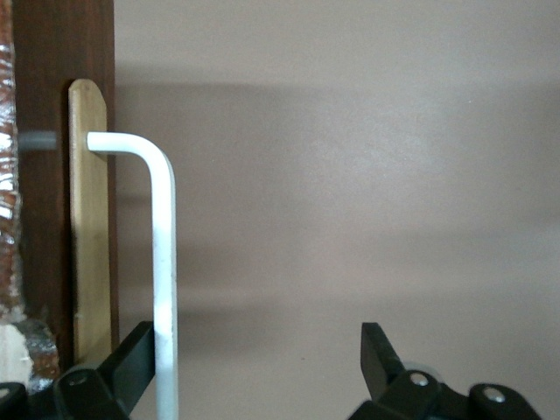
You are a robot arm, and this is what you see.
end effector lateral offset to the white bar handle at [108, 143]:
Left by 2.3 inches.
